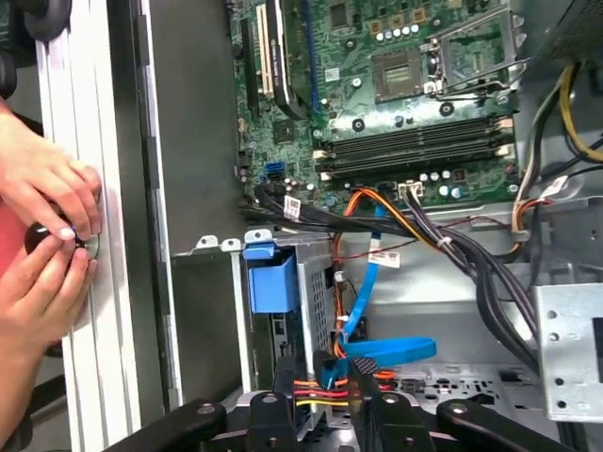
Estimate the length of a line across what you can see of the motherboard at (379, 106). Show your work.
Actual size ≈ 25.4 cm
Edge pixels: (236, 106), (517, 106)
Apparent size = 517 - 236 = 281 px
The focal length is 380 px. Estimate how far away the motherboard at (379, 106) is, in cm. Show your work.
Depth = focal length · actual size / apparent size = 380 · 25.4 / 281 = 34.3 cm
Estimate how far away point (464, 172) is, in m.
0.305
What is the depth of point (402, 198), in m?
0.303
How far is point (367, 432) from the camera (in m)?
0.114
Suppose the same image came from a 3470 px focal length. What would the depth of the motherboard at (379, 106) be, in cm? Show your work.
Depth = focal length · actual size / apparent size = 3470 · 25.4 / 281 = 313.7 cm
